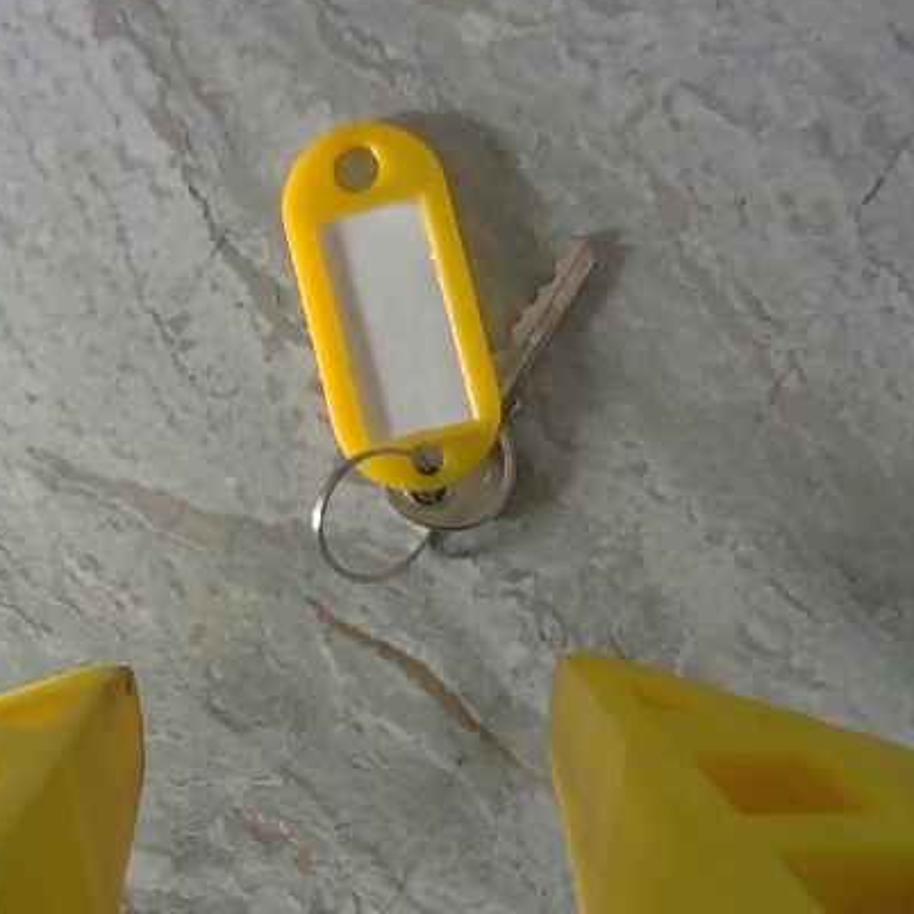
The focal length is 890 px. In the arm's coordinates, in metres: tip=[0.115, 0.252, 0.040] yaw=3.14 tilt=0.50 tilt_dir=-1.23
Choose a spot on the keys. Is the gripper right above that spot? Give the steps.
Keys: pixel (392, 337)
Where the gripper would land: (381, 638)
Offset right in the picture ≈ 0.002 m
Offset up in the picture ≈ 0.041 m
Picture right, in the arm's axes = (cos(yaw), sin(yaw)) = (cos(3.14), sin(3.14)) = (-1.000, 0.002)
Picture up, in the arm's axes = (-sin(yaw), cos(yaw)) = (-0.002, -1.000)
Move = offset right * picture right + offset up * picture up = 0.002 * (-1.000, 0.002) + 0.041 * (-0.002, -1.000) = (-0.002, -0.041) m
Goal = tip + move = (0.115, 0.252) + (-0.002, -0.041) = (0.113, 0.211) m
Length of the move = sqrt((-0.002)^2 + (-0.041)^2) = 0.041 m
Lined up (within 0.02 m)? 0.041 >= 0.02, so no
